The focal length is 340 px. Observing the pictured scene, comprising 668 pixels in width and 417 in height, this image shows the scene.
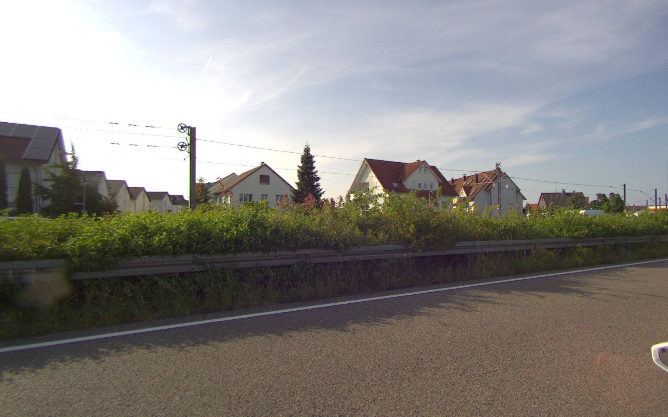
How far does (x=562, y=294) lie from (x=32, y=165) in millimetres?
40636

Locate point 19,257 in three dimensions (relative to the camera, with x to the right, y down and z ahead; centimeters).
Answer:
(-414, 59, 447)

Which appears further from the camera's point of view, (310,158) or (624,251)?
(310,158)

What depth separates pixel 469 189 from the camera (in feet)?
224

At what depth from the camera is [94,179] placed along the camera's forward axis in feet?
207

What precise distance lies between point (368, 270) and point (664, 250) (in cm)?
1442

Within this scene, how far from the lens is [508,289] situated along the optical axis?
22.2 ft

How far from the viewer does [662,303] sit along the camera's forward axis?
5.78m

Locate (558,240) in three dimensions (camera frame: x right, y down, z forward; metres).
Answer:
(7.27, 0.93, 11.24)

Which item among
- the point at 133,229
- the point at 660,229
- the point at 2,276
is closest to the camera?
the point at 2,276

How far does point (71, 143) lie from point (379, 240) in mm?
33176

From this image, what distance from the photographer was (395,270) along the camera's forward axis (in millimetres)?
7488

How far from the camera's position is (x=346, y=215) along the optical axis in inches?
317

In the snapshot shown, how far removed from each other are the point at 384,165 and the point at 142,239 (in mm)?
52860

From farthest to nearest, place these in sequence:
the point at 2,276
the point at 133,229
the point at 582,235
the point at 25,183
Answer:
1. the point at 25,183
2. the point at 582,235
3. the point at 133,229
4. the point at 2,276

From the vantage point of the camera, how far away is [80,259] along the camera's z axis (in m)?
4.69

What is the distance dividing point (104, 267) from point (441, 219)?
6.82m

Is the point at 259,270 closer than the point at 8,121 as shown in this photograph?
Yes

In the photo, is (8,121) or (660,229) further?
(8,121)

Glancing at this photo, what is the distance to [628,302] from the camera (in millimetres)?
5809

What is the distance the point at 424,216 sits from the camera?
8310 mm

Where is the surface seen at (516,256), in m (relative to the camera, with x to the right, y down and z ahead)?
(5.03, 1.22, 9.59)

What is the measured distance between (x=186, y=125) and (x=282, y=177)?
101 ft
